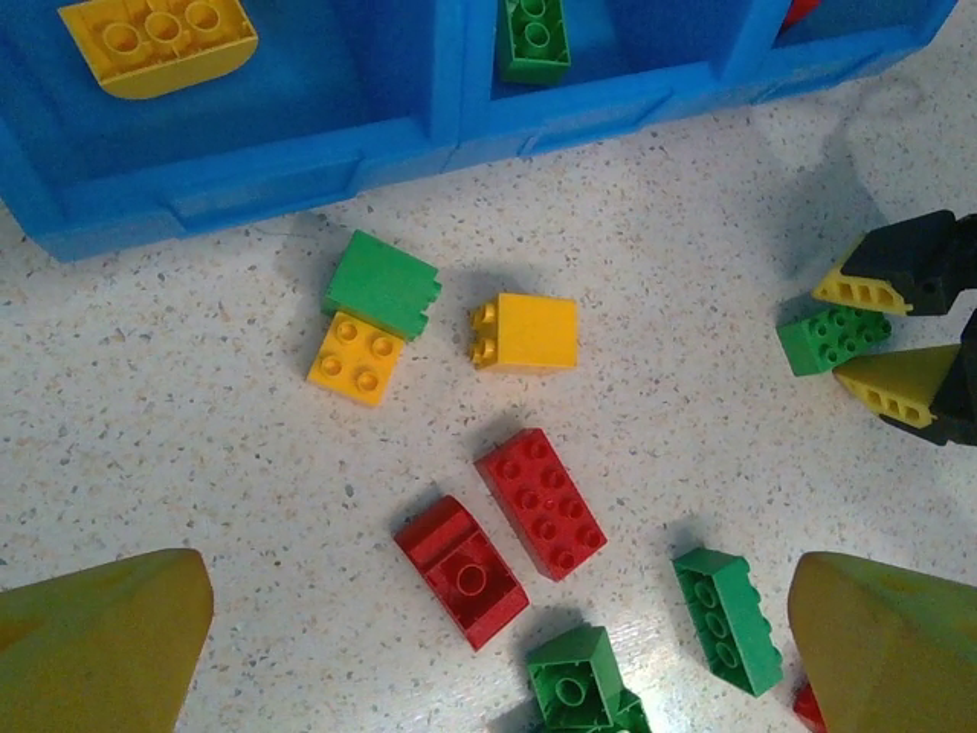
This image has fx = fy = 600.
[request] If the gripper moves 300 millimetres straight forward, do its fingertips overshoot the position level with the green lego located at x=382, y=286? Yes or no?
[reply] Yes
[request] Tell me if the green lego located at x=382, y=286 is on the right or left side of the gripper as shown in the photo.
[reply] Left
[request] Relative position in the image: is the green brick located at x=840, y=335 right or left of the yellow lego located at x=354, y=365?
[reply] Right
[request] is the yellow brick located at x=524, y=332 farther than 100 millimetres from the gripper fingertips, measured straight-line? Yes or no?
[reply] Yes
